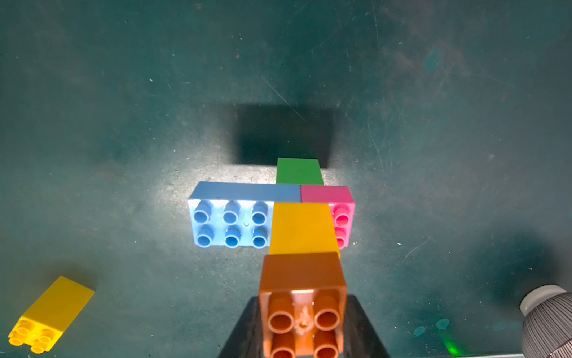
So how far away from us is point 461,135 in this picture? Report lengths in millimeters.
187
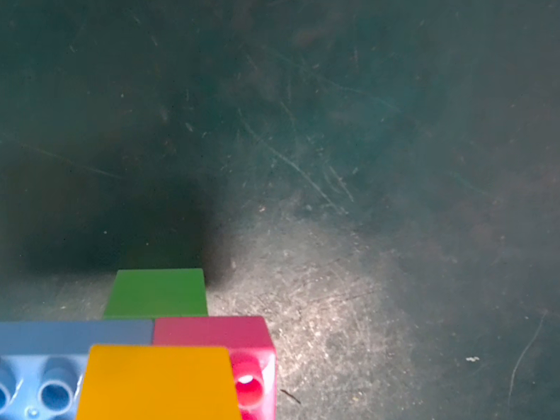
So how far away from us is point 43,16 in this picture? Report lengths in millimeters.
149
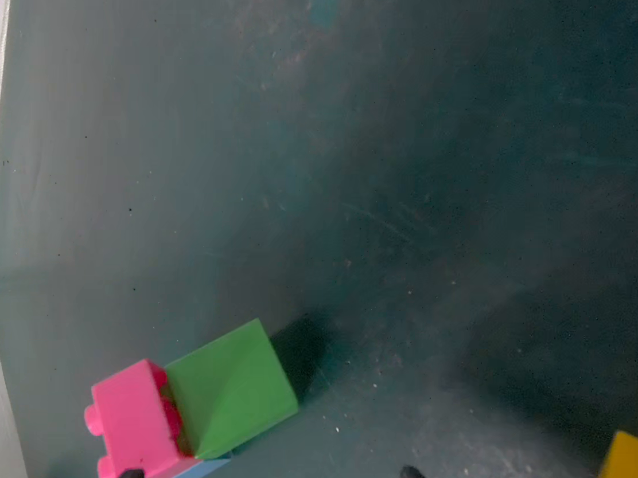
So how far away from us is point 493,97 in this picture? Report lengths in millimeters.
113
